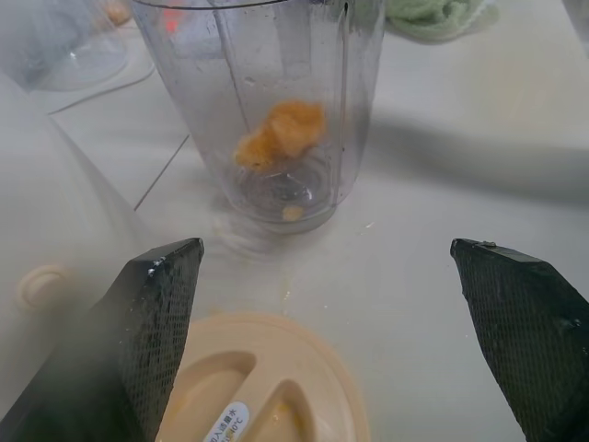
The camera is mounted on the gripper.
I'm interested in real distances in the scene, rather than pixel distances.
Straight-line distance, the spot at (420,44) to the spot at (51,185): 16.7 in.
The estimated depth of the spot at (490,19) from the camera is 17.1 in.
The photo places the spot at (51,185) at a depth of 6.1 in.
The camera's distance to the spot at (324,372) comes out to 7.1 in.
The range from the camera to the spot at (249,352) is 7.3 in.
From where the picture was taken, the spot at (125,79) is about 17.3 in away.
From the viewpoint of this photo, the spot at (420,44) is 16.8 in away.
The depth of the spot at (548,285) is 2.6 in.
